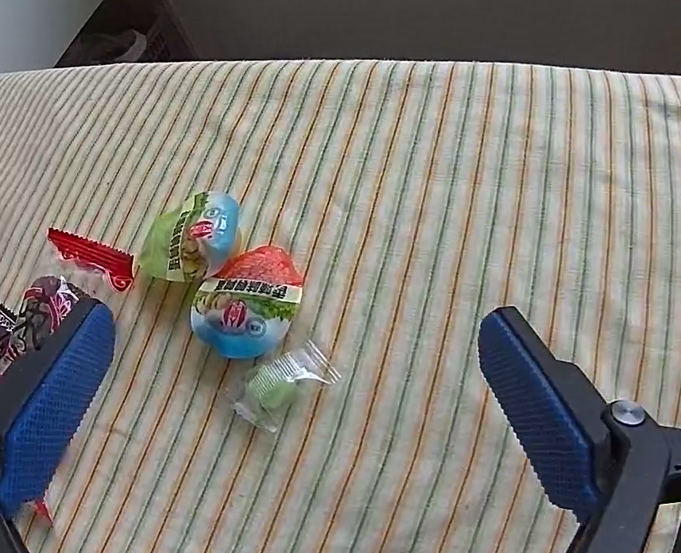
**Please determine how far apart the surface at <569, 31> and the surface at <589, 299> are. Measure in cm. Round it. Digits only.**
60

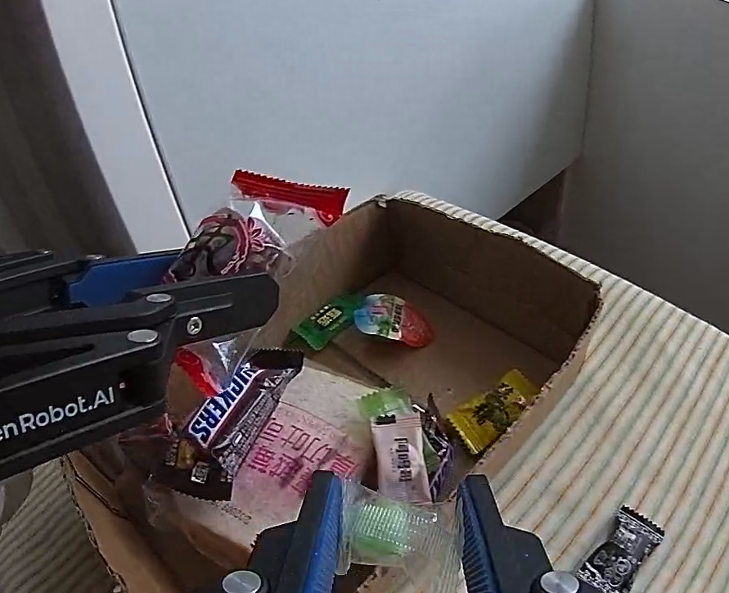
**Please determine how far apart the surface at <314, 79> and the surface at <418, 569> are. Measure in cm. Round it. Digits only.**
33

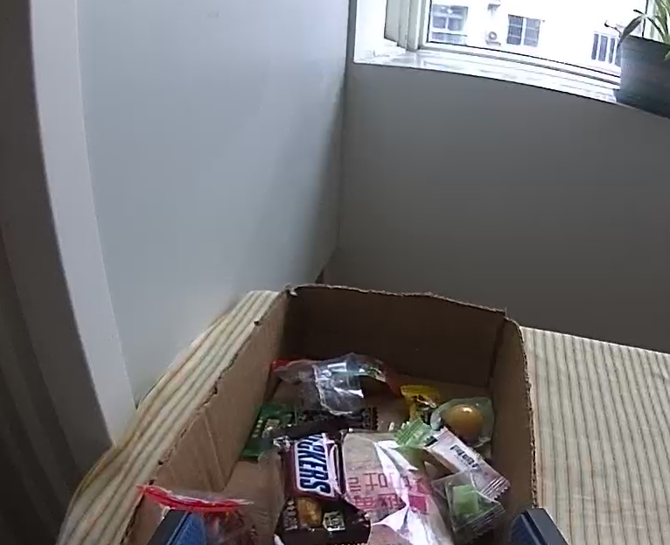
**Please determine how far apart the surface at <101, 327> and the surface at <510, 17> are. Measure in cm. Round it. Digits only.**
151

